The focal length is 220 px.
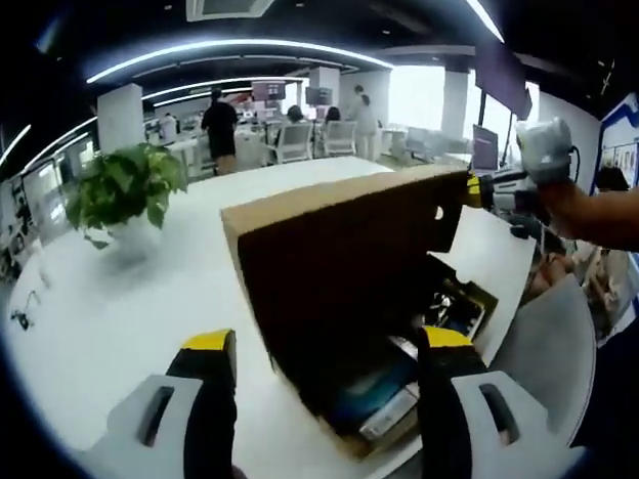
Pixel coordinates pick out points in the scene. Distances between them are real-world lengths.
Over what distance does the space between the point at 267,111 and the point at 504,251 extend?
3595 mm

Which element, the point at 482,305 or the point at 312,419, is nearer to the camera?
the point at 312,419

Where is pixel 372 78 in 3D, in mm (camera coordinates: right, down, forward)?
(1423, -4481, 4648)

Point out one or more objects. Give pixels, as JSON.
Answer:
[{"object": "grey mesh chair", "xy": [545, 350]}, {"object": "brown cardboard shoe box", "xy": [345, 219]}, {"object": "white table", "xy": [116, 318]}, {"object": "potted green plant", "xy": [120, 196]}]

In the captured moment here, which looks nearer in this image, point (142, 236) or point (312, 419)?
point (312, 419)

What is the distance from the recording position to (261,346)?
0.288m

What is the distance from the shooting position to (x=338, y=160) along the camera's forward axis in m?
1.232

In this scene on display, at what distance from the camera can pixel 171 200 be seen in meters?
0.754

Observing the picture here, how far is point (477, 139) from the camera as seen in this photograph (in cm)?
73.5

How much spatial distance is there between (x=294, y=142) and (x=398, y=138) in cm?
301.7

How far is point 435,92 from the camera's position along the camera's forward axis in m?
3.595

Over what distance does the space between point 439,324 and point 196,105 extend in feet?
23.127

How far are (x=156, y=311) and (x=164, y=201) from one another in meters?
0.256

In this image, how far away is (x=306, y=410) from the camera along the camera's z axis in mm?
209

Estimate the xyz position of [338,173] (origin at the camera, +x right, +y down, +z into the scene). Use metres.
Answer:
(0.089, -0.315, 0.997)

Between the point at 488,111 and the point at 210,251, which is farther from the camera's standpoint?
the point at 488,111

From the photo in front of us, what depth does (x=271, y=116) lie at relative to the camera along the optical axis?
306.6cm

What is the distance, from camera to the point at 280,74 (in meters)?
5.238
